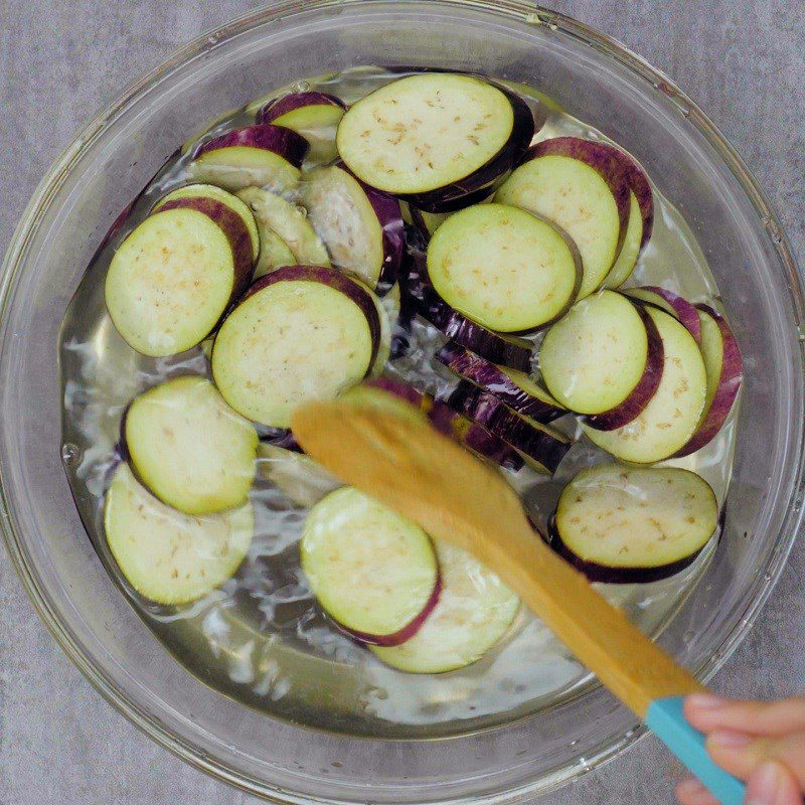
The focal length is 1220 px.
The actual distance between the sliced eggplant with purple skin at <435, 138> and the wooden spatula blade at <488, 535> is close to 153 millimeters.
Along the camera's viewing axis, the surface at <612, 70> is 495 millimeters out.
A straight line from the surface at <225, 643> to the surface at <803, 247> would be 290 millimeters long.
The camera sees the wooden spatula blade at <488, 535> at a depth of 420 millimeters.
